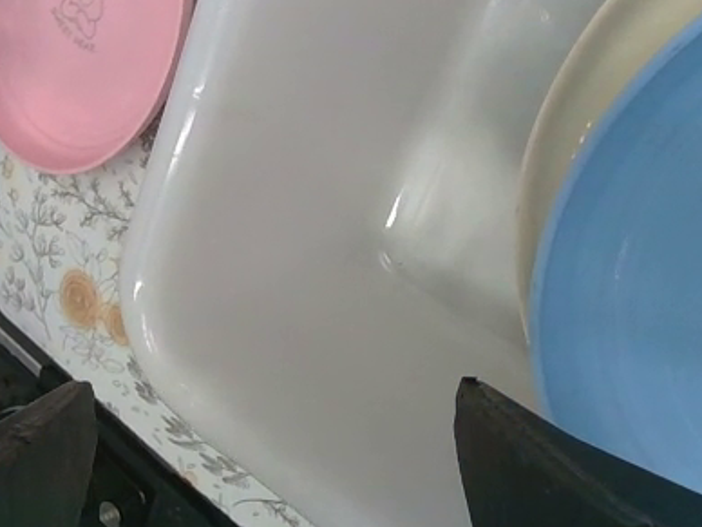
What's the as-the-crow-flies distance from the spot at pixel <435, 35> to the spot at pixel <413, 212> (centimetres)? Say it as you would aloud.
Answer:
eight centimetres
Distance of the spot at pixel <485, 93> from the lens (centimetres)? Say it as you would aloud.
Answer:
thirty centimetres
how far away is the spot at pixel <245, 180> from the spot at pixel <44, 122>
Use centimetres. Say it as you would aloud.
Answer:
twenty-five centimetres
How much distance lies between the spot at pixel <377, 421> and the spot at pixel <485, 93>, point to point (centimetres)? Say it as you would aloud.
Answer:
fourteen centimetres
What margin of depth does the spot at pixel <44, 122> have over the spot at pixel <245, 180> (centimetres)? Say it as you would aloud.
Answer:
nineteen centimetres
